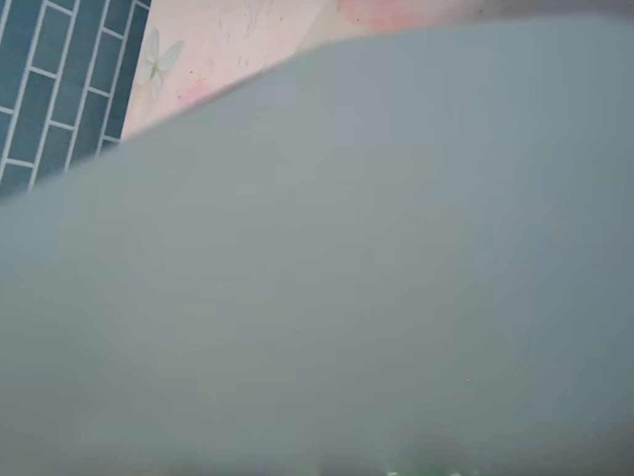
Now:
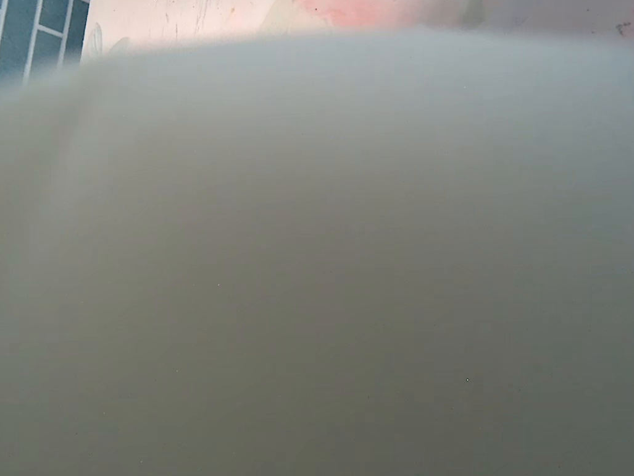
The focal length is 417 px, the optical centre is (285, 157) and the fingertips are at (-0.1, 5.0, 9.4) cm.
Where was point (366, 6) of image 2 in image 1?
[404, 17]
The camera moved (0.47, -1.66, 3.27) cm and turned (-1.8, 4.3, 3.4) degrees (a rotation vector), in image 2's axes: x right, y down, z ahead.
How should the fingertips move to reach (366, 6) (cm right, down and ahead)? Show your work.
In image 1: (404, 17)
Lens distortion: small
Without the rotation = (404, 17) rotated by (1.8, -4.3, -3.4) degrees = (363, -1)
Disparity in y = -1 - 6 = -7 px, too small to triangulate
Depth by eye ≈ 30.7 cm
Right of the camera ≈ 6.0 cm
Down from the camera ≈ -10.4 cm
Offset = (right, down, depth) - fingertips = (6.0, -10.4, 30.7) - (-0.1, 5.0, 9.4) = (6.1, -15.4, 21.3) cm
Between the fingers? no
